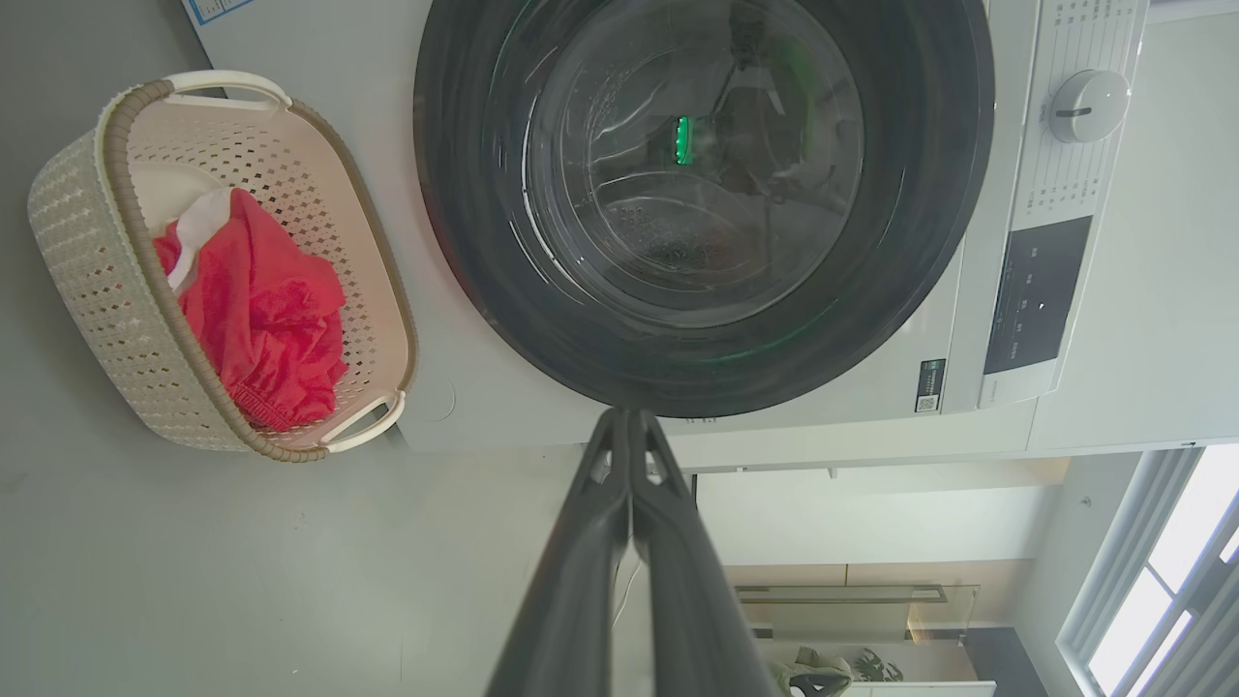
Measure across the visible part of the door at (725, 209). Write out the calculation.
Physical span: about 43.6 cm
Edges: (428, 209), (972, 209)
Apparent span = 972 - 428 = 544 px
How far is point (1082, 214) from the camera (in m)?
0.355
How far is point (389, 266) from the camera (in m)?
0.451
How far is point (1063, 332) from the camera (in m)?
0.402
